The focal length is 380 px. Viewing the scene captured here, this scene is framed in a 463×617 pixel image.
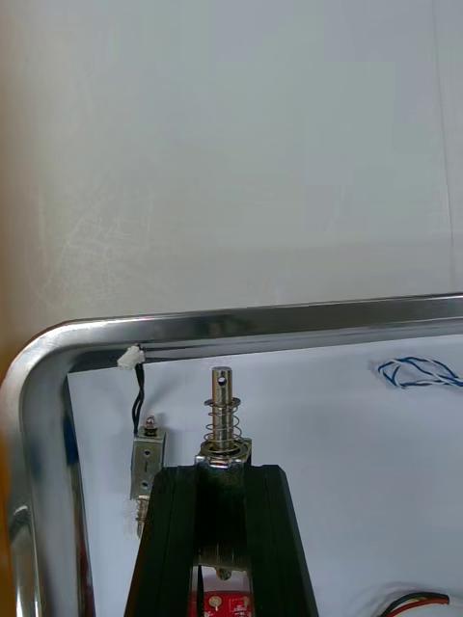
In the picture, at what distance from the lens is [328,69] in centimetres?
19.1

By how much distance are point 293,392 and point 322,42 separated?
178 mm

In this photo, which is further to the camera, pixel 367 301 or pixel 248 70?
pixel 248 70

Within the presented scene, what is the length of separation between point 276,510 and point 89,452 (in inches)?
5.12

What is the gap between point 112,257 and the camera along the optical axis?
187 mm

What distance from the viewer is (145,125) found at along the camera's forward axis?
18.7 centimetres

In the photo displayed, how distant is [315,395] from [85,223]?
0.472 feet

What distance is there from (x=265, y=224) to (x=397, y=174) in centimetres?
7.4

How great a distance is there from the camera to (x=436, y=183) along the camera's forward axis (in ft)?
0.642

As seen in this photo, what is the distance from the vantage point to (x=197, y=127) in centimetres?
18.8

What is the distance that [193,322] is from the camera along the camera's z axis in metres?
0.158

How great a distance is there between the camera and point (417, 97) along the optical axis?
0.194m

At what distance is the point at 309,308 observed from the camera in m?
0.161

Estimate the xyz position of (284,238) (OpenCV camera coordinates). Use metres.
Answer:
(0.031, -0.031, 0.191)

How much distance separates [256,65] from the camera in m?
0.189

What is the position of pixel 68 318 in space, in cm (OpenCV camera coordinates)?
(-7.6, 1.0, 18.7)

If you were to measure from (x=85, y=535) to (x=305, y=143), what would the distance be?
22.5 centimetres

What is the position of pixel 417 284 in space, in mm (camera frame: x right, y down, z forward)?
(101, -7, 196)

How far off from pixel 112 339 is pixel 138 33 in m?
0.151

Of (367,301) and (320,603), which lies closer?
(367,301)

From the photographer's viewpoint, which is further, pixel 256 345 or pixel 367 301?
pixel 256 345
